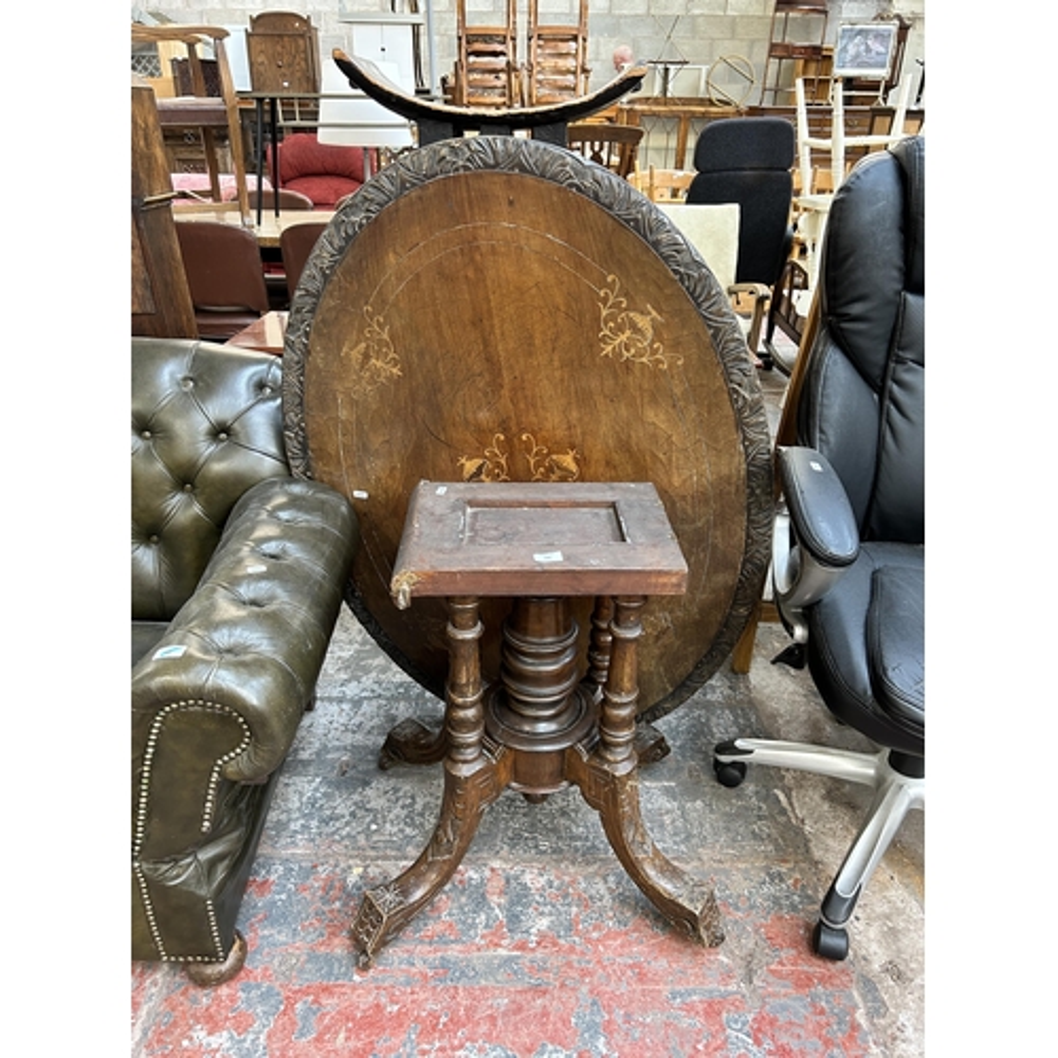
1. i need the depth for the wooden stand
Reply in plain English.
Its depth is about 5.0 feet.
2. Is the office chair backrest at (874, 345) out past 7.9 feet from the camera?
no
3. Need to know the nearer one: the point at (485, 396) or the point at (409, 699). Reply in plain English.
The point at (485, 396) is the nearer one.
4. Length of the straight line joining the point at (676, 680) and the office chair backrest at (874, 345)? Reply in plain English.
Close to 2.1 feet.
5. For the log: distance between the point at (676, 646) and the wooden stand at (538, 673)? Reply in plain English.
0.9 feet or so.
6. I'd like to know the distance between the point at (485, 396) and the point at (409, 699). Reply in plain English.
Best guess: 2.4 feet.
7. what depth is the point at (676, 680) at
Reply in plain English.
The depth is 5.6 feet.
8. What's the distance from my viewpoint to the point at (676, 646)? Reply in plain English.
5.5 feet or so.
